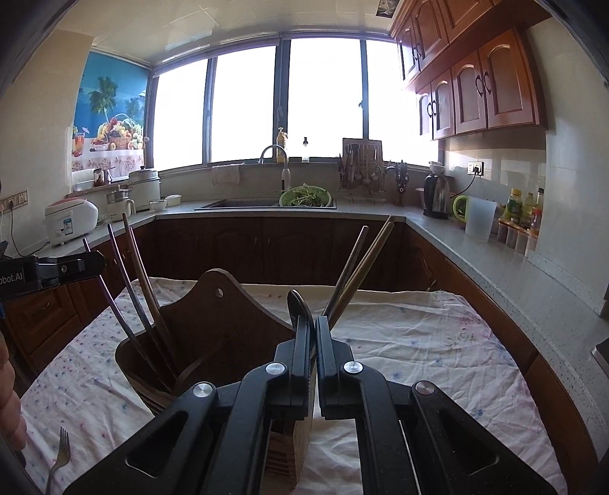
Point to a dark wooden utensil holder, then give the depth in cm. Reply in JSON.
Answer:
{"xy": [228, 323], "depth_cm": 15.8}

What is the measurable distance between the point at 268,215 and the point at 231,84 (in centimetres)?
143.5

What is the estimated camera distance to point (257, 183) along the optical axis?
1605 mm

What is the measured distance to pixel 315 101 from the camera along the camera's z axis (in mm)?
1536

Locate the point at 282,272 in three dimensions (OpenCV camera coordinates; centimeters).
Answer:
(-14.3, 6.1, 124.8)

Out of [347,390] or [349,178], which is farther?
[349,178]

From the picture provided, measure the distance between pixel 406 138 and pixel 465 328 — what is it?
1.701 meters

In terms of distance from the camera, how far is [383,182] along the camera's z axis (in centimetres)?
137.9

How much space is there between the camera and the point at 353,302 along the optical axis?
42.9cm

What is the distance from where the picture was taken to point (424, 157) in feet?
5.178

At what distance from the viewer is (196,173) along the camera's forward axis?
1.631 m

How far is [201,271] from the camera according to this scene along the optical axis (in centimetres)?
129.4

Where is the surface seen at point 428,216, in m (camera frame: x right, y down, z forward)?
(0.630, -0.238, 1.116)

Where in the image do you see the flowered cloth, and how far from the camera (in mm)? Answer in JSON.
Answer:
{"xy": [419, 342], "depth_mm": 334}

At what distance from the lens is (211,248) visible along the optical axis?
123.0 centimetres

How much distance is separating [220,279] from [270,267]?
3.613 feet

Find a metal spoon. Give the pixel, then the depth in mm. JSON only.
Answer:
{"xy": [295, 303], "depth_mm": 126}

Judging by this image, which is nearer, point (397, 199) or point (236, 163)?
point (397, 199)

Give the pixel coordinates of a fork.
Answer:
[61, 453]

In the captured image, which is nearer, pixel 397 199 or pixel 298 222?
pixel 298 222

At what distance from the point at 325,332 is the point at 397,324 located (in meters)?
0.322
